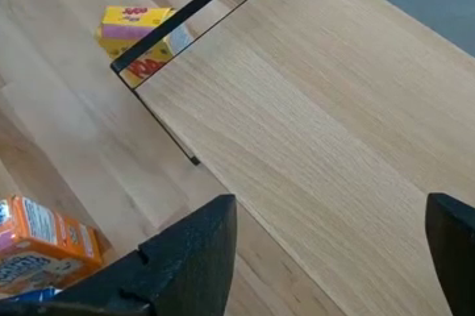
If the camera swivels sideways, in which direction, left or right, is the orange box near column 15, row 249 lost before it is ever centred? right
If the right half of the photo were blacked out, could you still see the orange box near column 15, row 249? yes
